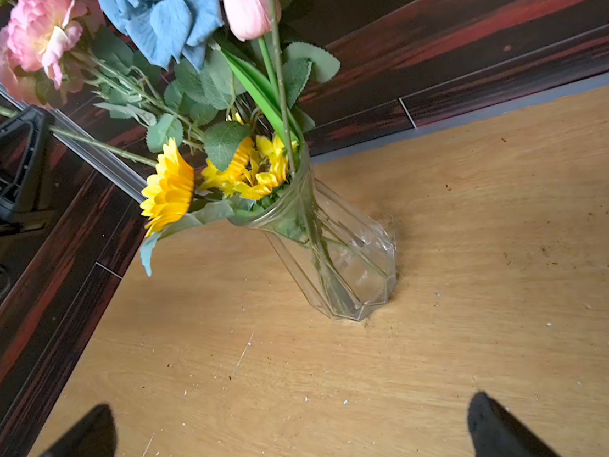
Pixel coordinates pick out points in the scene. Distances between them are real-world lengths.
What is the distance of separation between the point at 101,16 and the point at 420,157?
384 mm

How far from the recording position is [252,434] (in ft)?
1.350

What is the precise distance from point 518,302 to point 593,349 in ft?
0.191

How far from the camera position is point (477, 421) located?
0.319 ft

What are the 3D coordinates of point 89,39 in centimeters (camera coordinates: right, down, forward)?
(-17.8, -14.6, 28.9)

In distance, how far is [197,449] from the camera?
444 millimetres

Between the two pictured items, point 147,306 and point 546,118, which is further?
point 147,306

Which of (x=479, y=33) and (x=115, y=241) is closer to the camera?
(x=479, y=33)

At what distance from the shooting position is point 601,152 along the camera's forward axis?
1.178ft

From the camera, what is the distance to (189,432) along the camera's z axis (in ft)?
1.529

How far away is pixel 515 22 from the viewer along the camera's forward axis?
0.391m

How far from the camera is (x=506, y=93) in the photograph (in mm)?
459

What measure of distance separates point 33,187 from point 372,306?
32.9 cm

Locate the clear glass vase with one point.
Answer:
(339,260)

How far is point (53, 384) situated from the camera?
2.474ft

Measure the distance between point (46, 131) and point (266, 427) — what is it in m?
0.345

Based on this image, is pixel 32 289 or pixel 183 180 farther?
pixel 32 289

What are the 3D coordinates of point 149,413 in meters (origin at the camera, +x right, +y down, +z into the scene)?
(-0.221, 0.245, 0.525)
